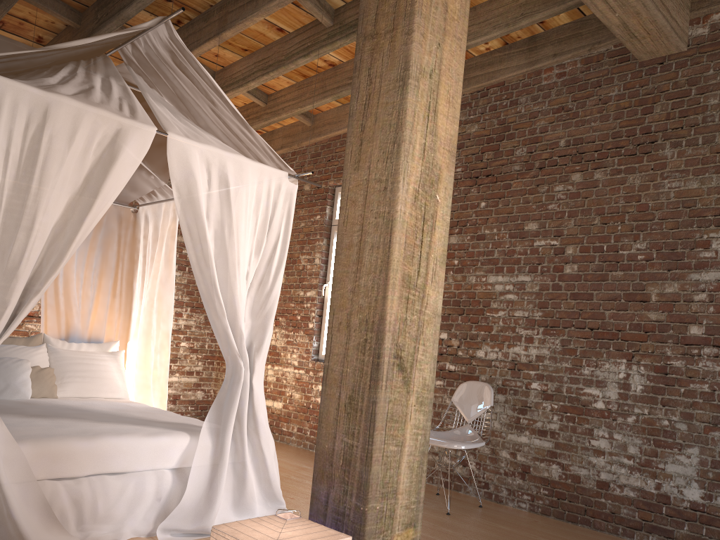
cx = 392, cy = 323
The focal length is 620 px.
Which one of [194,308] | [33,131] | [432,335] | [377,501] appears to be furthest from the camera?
[194,308]

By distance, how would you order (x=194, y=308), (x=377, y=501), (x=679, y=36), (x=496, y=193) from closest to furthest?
(x=377, y=501)
(x=679, y=36)
(x=496, y=193)
(x=194, y=308)

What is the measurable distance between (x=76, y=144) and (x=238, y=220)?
91 centimetres

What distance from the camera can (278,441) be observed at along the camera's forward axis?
6.50m

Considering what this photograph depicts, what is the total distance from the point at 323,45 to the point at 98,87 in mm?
1911

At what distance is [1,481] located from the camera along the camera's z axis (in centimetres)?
266

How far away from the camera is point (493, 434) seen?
474 cm

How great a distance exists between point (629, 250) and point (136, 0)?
3691mm

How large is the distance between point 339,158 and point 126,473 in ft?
13.0

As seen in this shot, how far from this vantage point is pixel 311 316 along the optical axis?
6.34 meters

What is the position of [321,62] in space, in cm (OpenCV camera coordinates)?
(-61, -226, 537)

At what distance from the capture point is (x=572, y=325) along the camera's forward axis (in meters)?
4.39

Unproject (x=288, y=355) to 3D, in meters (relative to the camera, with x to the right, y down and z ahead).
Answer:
(-1.07, 0.33, 6.52)

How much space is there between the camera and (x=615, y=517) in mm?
4057

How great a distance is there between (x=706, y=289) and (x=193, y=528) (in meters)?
3.29

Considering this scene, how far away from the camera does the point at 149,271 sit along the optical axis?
515 centimetres

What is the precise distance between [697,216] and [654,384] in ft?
3.58

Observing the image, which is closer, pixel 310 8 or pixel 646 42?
pixel 646 42

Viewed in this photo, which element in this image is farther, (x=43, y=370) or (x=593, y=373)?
(x=43, y=370)

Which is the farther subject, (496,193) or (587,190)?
(496,193)

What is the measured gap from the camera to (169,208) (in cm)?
497

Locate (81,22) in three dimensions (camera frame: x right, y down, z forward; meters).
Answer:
(-2.39, -2.32, 4.78)

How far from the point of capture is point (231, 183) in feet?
11.4
